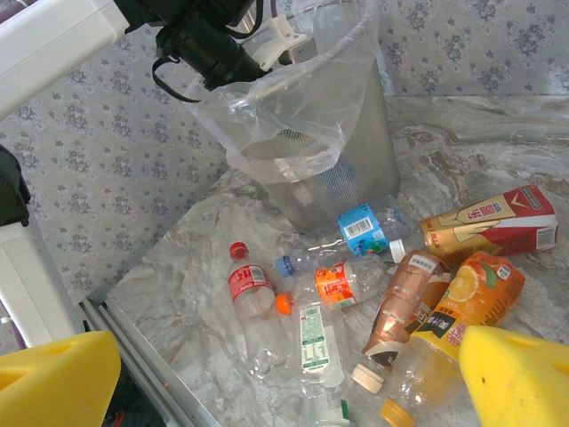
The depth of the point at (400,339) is 37.6 cm.
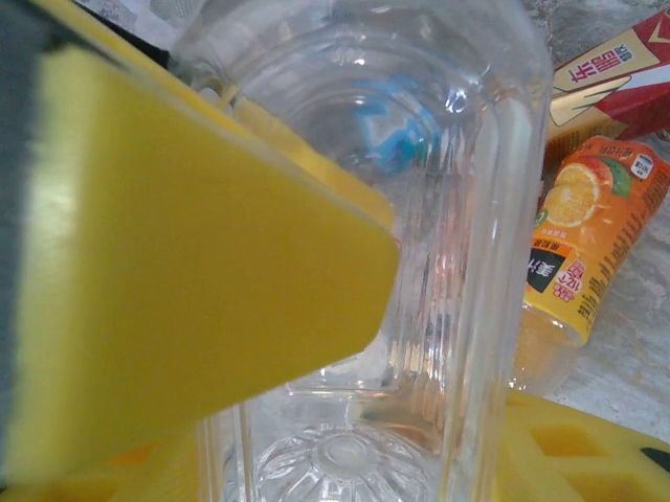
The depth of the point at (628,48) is 26.6 cm.
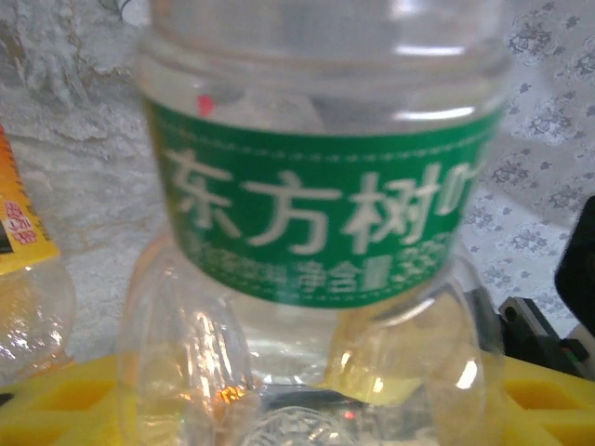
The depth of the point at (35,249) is 20.6 cm.
